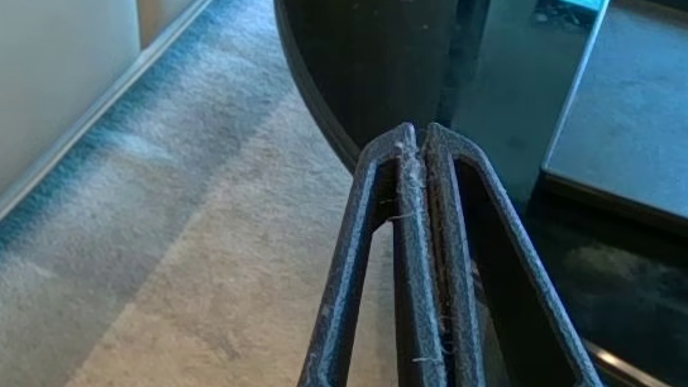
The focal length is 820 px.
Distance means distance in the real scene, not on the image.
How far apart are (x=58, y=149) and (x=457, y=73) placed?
560mm

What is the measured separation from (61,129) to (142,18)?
19.4 centimetres

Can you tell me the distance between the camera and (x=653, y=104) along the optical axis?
0.577m

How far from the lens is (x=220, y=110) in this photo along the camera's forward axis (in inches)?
47.83

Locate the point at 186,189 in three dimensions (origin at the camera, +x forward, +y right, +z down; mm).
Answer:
(1116, -212, -4)

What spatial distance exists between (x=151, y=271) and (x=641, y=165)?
660mm

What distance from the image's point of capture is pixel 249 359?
936 mm

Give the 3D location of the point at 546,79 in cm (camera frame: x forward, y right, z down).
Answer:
(59.6, 14.6, -8.1)

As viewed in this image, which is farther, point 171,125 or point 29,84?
point 171,125

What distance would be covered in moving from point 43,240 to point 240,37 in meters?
0.468

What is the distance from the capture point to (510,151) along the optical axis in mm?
539

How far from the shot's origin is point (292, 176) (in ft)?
3.713

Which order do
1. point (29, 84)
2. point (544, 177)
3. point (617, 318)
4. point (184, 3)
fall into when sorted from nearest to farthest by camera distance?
point (617, 318) < point (544, 177) < point (29, 84) < point (184, 3)

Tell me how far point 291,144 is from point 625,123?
0.667m

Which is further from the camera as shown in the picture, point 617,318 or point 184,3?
point 184,3

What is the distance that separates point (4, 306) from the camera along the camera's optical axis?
973 millimetres

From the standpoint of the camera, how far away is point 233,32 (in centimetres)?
133.5

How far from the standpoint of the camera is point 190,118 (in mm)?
1206

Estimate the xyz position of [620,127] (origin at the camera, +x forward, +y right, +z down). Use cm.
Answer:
(55.9, 18.7, -4.4)

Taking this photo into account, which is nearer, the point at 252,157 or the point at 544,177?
the point at 544,177

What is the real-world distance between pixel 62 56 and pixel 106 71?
0.378ft

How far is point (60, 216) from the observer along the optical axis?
3.527 feet

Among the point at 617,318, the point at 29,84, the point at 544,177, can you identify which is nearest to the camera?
the point at 617,318
